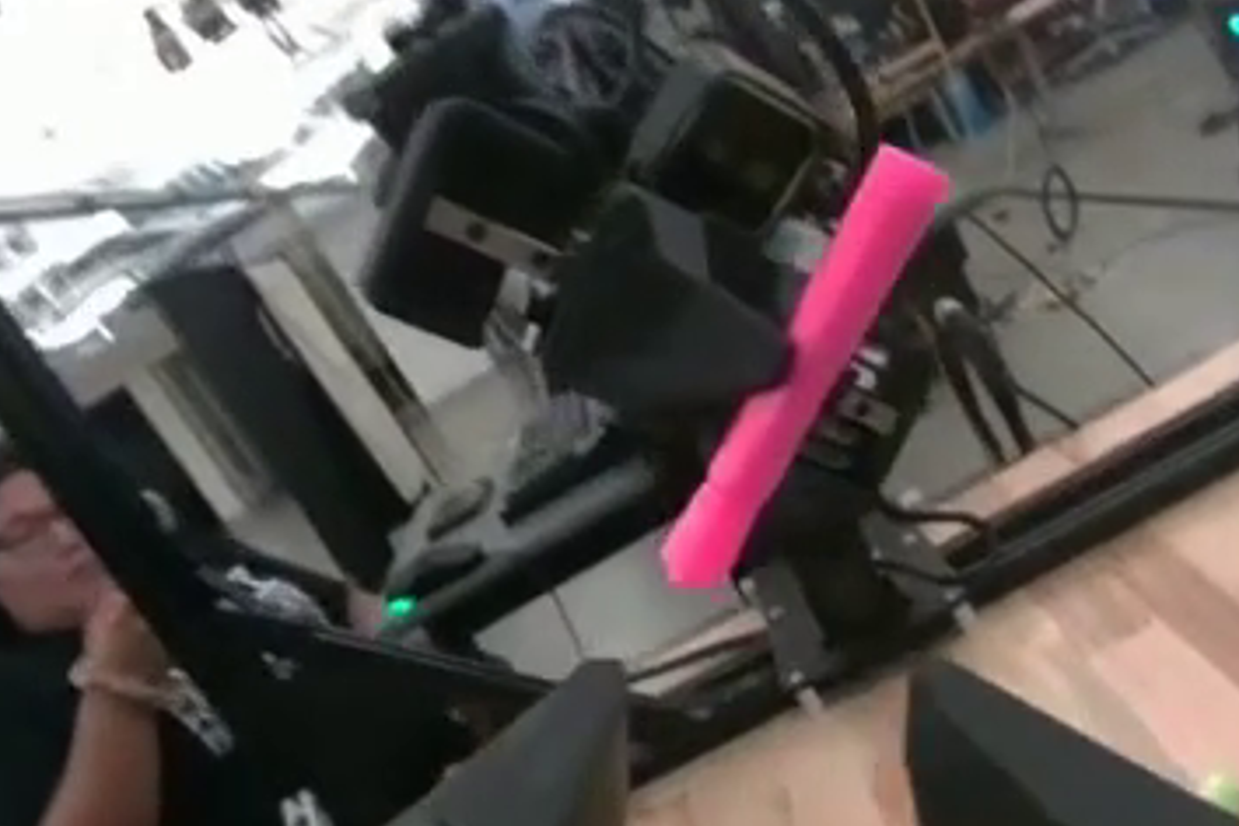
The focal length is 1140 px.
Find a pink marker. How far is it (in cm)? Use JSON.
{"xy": [901, 197], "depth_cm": 26.5}
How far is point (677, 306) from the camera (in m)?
0.306
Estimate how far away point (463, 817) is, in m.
0.073
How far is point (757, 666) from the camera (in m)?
0.748
